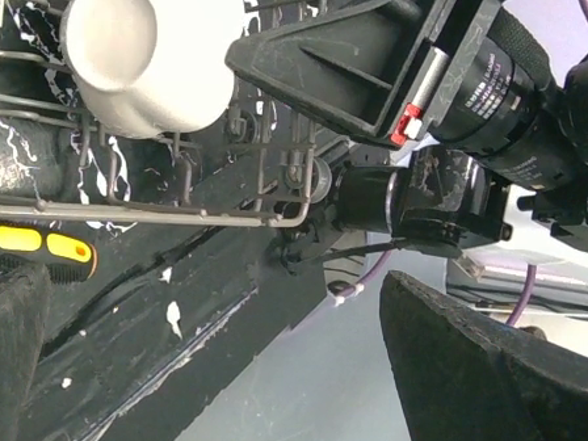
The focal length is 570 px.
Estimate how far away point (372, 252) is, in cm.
57.9
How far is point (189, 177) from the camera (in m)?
0.384
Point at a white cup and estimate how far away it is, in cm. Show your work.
Position in the image: (151, 22)
Edge pixels: (62, 27), (226, 51)
Size in pixels = √((226 - 62)² + (51 - 27)²) = 166 px
True size ≈ 7.7 cm
Distance from the camera = focal length · true size / size in pixels = 570 · 7.7 / 166 = 26.4 cm
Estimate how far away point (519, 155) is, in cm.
30.2
